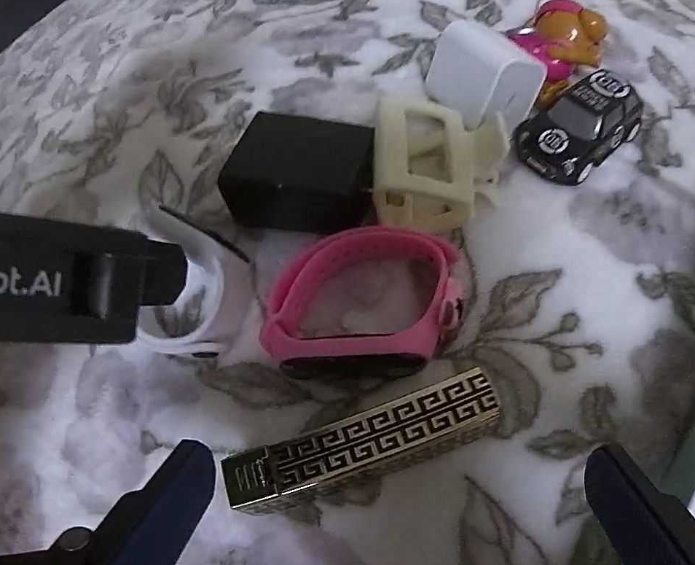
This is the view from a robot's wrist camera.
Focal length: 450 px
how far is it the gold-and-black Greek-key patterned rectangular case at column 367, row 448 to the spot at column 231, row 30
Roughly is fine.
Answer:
Approx. 294 millimeters.
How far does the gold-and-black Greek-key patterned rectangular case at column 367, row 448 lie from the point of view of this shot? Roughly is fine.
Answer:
Approx. 112 millimeters.
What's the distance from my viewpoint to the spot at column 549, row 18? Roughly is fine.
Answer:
Approx. 183 millimeters.
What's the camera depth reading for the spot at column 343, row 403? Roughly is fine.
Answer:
Approx. 138 millimeters.
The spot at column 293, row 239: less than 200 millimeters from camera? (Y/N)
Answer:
Y.
